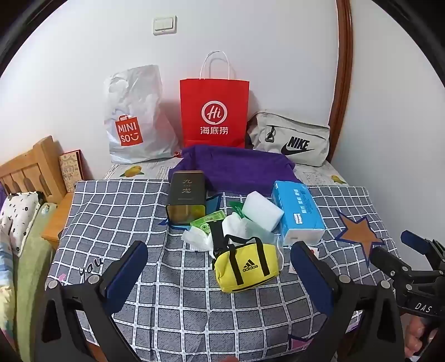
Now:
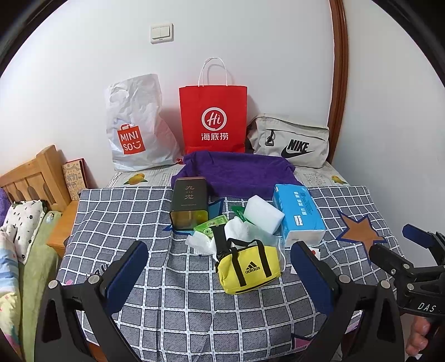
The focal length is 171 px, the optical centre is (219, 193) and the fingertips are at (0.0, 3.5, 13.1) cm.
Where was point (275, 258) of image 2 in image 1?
[273, 256]
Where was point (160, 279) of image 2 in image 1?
[155, 275]
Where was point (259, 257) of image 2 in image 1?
[257, 255]
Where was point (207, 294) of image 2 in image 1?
[203, 292]
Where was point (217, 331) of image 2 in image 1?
[213, 331]
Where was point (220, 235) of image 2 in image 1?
[217, 232]
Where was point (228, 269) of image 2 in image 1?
[225, 267]
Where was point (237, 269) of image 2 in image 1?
[234, 267]
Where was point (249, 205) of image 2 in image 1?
[248, 201]
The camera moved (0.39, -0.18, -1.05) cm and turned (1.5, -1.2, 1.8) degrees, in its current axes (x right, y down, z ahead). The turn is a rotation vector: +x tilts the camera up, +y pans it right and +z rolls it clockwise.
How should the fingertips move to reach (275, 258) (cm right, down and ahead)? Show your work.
Same point in image 1: (273, 256)
Lens distortion: small
Without the rotation = (273, 256) rotated by (-1.5, 1.2, -1.8) degrees = (280, 260)
Shift in x = 280 − 275 = 5 px, too small to triangulate
Estimated depth ≈ 26.9 cm
Right of the camera ≈ 9.6 cm
Down from the camera ≈ 11.1 cm
From the fingertips = (right, down, depth) − fingertips = (9.6, 11.1, 26.9) − (0.0, 3.5, 13.1) = (9.6, 7.6, 13.8) cm
Would closing now pinch that exact spot? no
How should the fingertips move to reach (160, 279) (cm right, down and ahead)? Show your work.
Same point in image 1: (155, 275)
Lens distortion: too large to triangulate
Estimated depth ≈ 25.9 cm
Right of the camera ≈ -10.3 cm
Down from the camera ≈ 15.0 cm
From the fingertips = (right, down, depth) − fingertips = (-10.3, 15.0, 25.9) − (0.0, 3.5, 13.1) = (-10.3, 11.5, 12.8) cm
Would closing now pinch that exact spot? no
